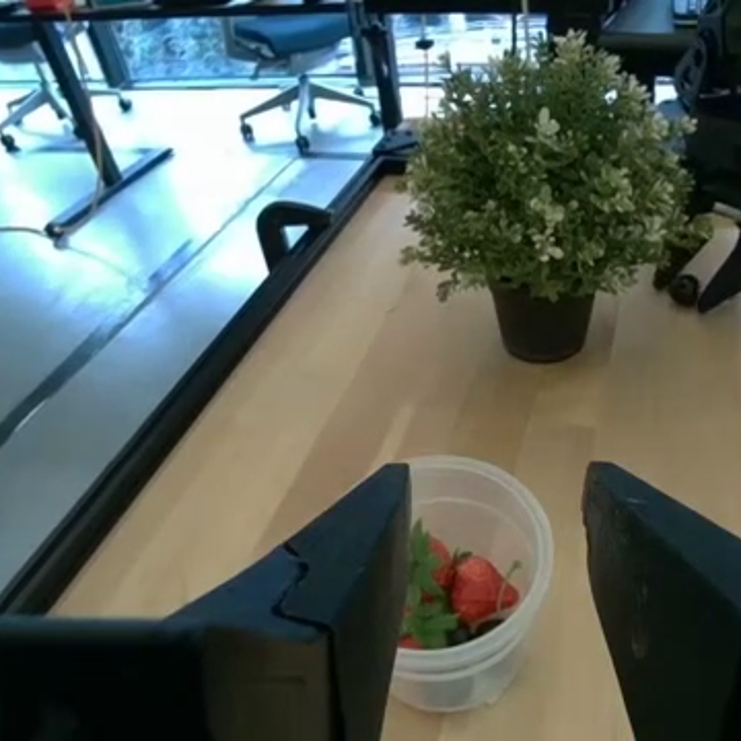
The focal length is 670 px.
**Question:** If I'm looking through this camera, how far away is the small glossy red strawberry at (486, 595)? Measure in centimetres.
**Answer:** I'd say 33.3 cm.

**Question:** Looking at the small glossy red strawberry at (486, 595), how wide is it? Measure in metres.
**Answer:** It measures about 0.028 m.

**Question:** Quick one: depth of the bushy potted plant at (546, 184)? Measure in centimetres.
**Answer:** It's about 37.1 cm away.

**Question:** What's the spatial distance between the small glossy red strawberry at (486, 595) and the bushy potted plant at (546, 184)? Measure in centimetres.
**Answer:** It's about 22.3 cm.

